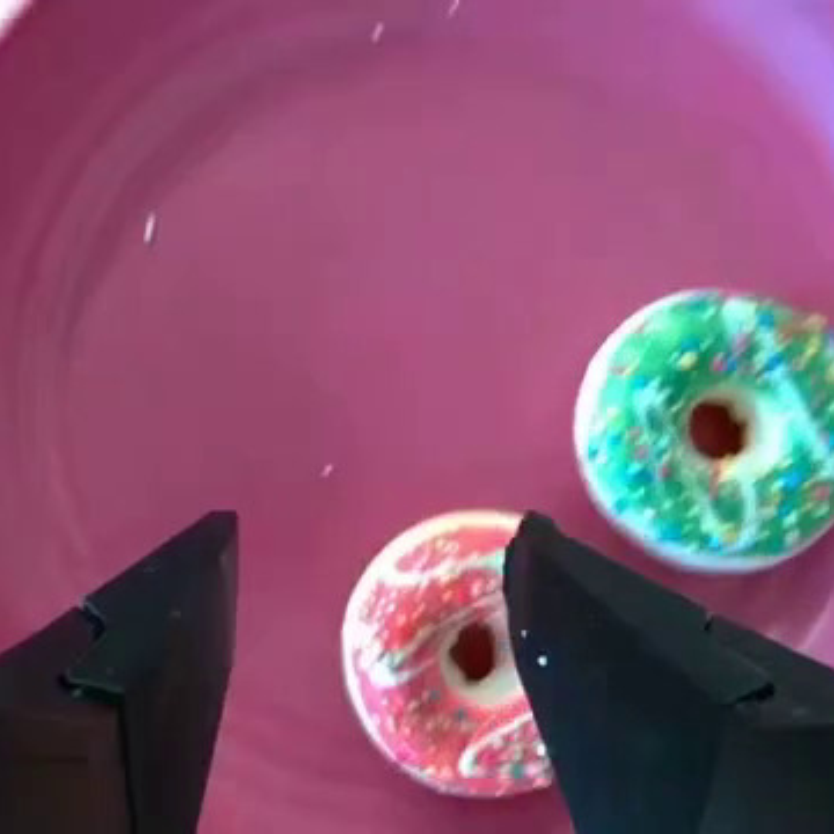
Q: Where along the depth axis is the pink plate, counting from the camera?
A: 15.5 centimetres.
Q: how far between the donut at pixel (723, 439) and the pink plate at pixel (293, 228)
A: 9.3 centimetres.
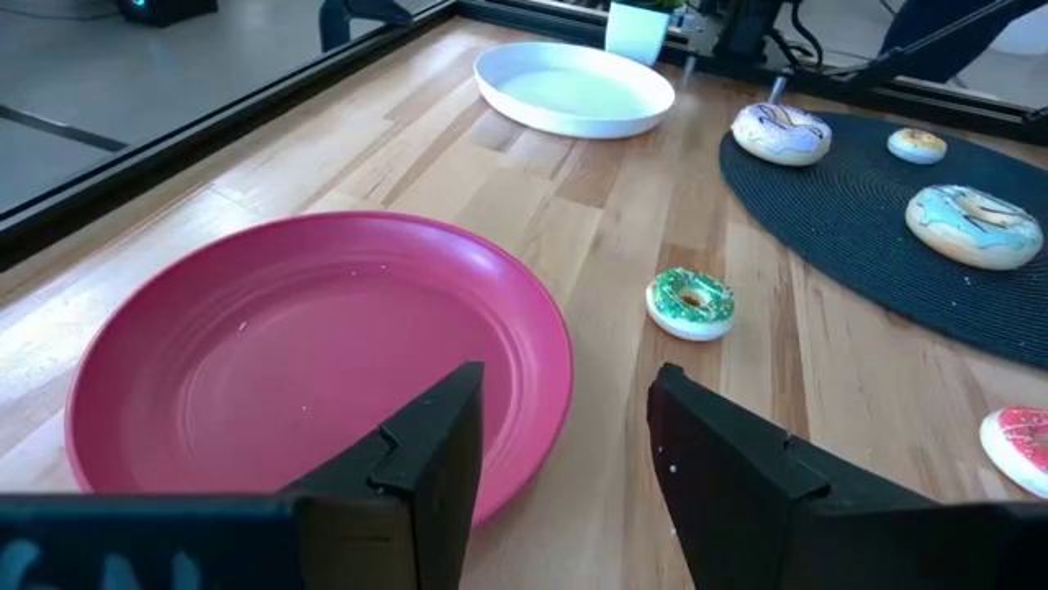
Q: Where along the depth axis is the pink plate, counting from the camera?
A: 26.3 centimetres.
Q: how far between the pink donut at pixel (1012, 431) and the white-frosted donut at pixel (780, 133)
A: 28.9 centimetres.
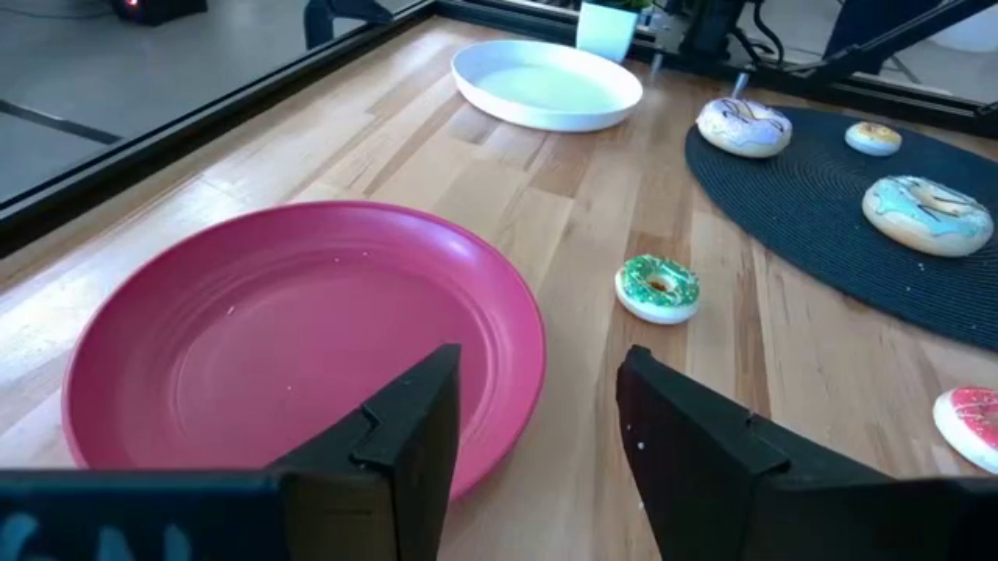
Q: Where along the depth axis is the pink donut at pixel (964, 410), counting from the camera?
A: 24.9 centimetres.
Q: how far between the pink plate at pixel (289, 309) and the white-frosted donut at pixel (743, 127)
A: 40.7 centimetres.
